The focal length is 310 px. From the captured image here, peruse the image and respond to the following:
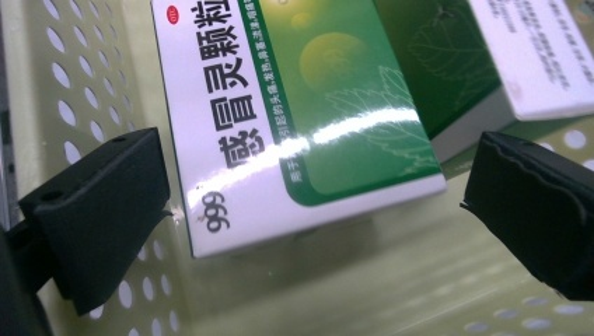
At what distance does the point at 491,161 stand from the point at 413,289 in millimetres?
99

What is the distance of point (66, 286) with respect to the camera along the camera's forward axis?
56mm

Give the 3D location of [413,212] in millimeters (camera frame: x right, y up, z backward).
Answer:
(63, -24, -163)

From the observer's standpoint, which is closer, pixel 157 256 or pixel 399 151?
pixel 399 151

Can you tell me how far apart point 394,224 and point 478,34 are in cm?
10.1

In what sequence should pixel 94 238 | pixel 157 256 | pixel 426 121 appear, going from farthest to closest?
pixel 157 256 → pixel 426 121 → pixel 94 238

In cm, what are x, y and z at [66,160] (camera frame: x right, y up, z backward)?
(-6.5, 0.2, -8.5)

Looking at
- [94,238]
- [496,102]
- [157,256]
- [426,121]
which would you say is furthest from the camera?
[157,256]

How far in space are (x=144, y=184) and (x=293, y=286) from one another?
9.9 centimetres

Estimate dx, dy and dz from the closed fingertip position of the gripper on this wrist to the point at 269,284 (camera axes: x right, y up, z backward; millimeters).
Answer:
(-18, -63, -43)

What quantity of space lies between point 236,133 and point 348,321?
111mm

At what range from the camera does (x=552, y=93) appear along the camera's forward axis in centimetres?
8.1

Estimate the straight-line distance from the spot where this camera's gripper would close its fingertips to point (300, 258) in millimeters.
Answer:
69

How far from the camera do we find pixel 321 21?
0.101 meters

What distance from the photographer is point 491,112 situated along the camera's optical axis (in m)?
0.081

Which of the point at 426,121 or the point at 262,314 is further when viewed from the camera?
the point at 262,314

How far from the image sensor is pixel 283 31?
3.90 inches

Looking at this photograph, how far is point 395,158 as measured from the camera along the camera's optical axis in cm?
8.9

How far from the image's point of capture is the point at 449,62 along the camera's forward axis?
0.327 feet

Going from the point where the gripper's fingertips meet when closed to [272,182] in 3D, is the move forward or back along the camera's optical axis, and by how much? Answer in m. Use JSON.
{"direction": "back", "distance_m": 0.022}

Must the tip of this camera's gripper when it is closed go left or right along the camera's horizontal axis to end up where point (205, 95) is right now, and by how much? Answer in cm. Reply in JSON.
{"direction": "left", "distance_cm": 3.3}

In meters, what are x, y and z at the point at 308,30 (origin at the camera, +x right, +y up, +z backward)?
(0.004, 0.045, -0.100)

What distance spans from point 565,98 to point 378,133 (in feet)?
0.161

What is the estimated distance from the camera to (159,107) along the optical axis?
175 mm

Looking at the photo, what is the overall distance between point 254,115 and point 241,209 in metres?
0.028

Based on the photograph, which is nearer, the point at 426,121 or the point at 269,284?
the point at 426,121

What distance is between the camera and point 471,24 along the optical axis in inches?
3.51
